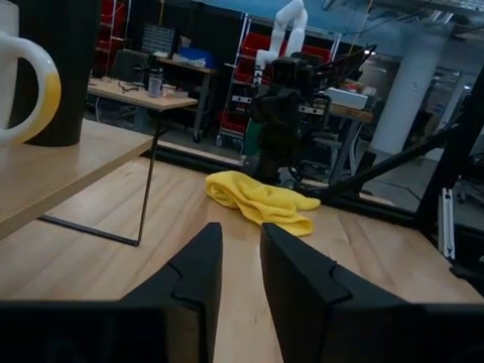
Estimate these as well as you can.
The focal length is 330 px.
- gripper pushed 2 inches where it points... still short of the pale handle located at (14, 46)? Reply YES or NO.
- YES
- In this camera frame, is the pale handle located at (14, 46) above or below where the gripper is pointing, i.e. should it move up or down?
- up
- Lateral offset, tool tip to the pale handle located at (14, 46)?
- left 4.7 inches
